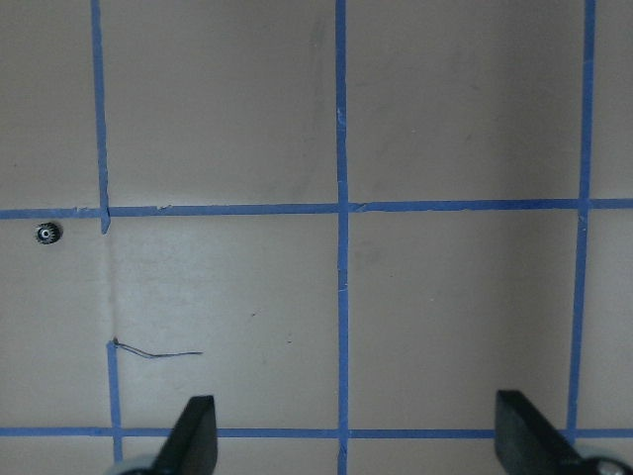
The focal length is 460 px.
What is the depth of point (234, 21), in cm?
45.0
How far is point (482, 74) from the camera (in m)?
0.445
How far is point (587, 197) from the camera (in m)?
0.452
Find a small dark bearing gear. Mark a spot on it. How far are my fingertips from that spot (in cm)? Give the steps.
Where the fingertips would meet: at (352, 403), depth ≈ 16.0 cm
Small dark bearing gear: at (49, 232), depth ≈ 47.4 cm
Forward = object depth - fingertip depth = 47.4 - 16.0 = 31.4 cm
Right of the fingertips ≈ -28.9 cm
Down from the fingertips ≈ -6.3 cm
Total distance = √(forward² + right² + down²) = √(31.4² + (-28.9)² + (-6.3)²) = 43.1 cm
